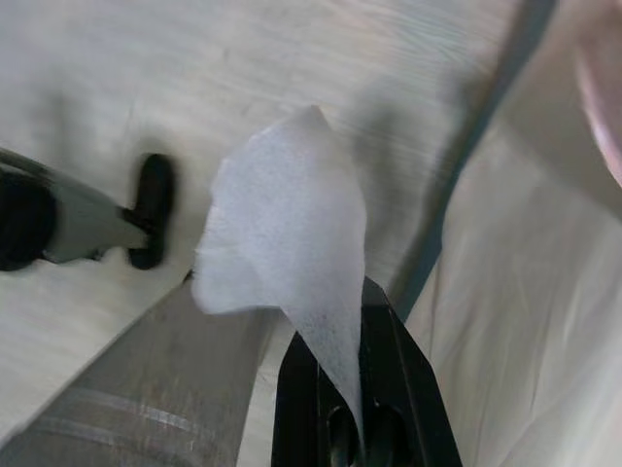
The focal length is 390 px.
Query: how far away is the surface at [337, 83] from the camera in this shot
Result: 586 millimeters.
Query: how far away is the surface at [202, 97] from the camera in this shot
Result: 587 millimeters.
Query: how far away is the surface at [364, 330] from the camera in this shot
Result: 71 millimeters.
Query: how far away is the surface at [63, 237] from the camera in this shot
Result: 402 millimeters.
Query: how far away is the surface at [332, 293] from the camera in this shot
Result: 73 millimeters.
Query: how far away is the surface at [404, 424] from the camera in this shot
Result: 61 millimeters.
